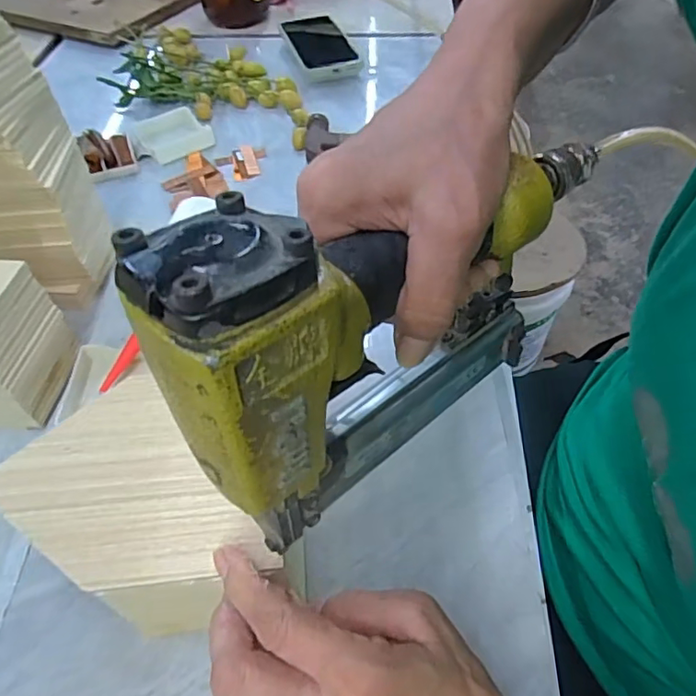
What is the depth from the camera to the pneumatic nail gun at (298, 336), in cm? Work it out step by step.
Opposite edges: (127, 318), (604, 150)
Real span across the line of sight ≈ 20.4 cm
Apparent span = √((604 − 127)² + (318 − 150)²) = 506 px
Focal length ≈ 560 px
Distance from the camera = focal length × real span ÷ apparent span = 560 × 20.4 ÷ 506 = 22.6 cm
